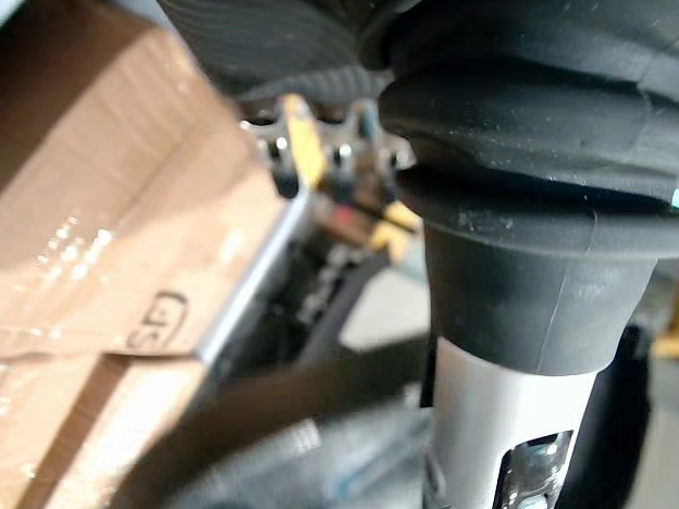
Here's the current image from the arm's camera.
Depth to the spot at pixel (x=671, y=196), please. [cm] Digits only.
5.9

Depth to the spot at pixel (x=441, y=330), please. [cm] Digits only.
9.4

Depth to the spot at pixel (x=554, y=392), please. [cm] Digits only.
7.6

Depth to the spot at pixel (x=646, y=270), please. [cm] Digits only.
6.7

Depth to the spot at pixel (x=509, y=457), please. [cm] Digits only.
9.4

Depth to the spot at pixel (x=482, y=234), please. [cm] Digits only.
6.1

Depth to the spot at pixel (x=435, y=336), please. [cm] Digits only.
10.0

